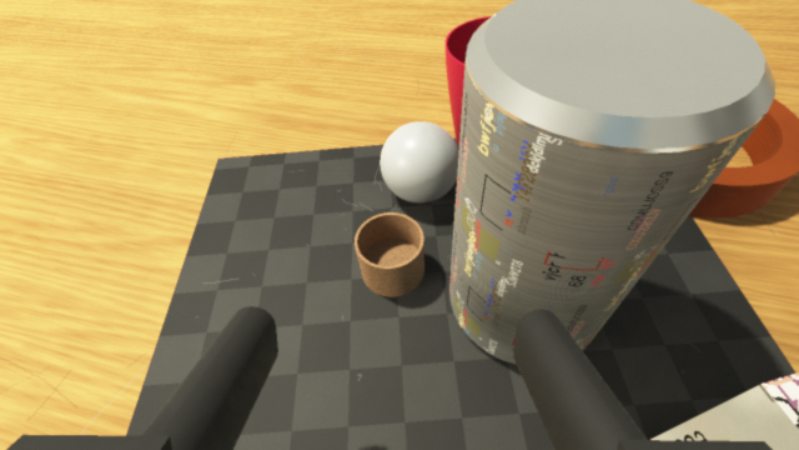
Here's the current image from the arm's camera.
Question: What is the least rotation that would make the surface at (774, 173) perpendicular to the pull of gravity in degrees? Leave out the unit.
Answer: 0

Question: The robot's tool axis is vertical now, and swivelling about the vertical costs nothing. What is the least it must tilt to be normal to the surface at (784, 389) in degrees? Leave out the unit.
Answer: 2

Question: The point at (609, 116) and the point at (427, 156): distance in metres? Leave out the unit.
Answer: 0.123

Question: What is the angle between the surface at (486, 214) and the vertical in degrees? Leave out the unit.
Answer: 0

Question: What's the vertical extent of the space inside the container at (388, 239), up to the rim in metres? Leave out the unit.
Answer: 0.019

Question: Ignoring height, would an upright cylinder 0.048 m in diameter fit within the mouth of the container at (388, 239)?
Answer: No

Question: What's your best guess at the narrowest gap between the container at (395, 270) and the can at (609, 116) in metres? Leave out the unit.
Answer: 0.014

